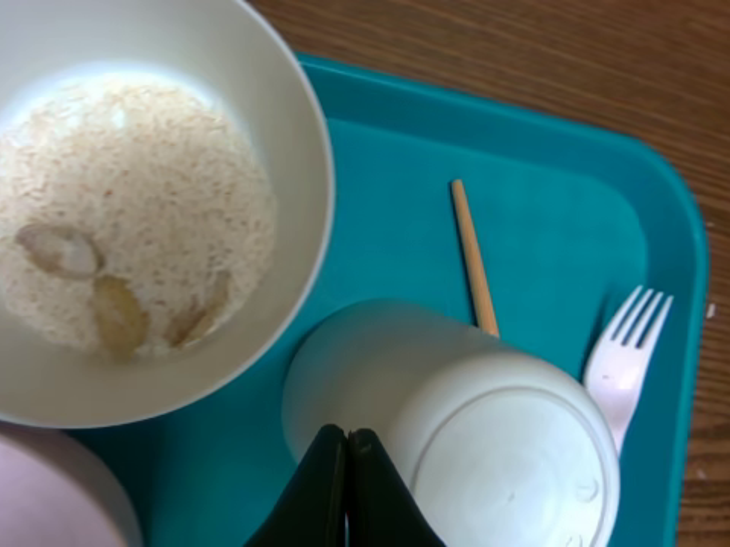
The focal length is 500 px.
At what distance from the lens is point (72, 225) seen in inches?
5.76

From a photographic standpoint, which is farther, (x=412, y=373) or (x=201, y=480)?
(x=201, y=480)

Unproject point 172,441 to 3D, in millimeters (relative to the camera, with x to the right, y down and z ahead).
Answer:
(-65, 57, 164)

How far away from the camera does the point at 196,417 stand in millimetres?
166

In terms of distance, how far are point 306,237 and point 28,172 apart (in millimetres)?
91

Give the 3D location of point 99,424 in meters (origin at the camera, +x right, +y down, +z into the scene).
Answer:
(-0.063, 0.036, 0.114)

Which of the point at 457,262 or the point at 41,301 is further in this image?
the point at 457,262

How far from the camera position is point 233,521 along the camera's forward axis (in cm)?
16.9

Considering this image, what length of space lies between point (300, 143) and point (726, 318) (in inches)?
8.22

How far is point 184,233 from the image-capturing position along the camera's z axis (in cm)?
15.3

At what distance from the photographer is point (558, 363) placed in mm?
199

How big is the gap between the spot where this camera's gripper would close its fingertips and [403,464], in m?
0.014

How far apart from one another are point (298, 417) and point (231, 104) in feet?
0.341

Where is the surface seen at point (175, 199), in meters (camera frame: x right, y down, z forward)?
(-0.059, -0.023, 0.153)

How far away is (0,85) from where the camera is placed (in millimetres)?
140

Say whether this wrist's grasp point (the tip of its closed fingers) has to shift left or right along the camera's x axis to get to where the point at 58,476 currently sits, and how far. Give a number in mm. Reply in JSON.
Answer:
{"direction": "left", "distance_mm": 68}

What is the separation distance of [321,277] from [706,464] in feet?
0.630

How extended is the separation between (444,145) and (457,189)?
18mm

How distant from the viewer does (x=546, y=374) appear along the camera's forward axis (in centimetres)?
10.9

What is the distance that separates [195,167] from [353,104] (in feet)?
0.195

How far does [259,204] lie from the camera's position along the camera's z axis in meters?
0.163

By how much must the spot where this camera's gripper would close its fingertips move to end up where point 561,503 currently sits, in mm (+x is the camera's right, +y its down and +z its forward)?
(46, 15, 12)

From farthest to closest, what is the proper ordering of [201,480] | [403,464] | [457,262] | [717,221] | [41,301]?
[717,221] → [457,262] → [201,480] → [41,301] → [403,464]

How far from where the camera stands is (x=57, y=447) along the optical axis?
0.123 meters

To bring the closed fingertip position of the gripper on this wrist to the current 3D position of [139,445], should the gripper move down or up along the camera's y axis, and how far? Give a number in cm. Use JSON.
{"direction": "down", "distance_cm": 2.4}

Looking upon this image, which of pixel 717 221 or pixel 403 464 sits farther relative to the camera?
pixel 717 221

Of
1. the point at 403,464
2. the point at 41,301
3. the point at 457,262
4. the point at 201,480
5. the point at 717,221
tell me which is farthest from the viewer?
the point at 717,221
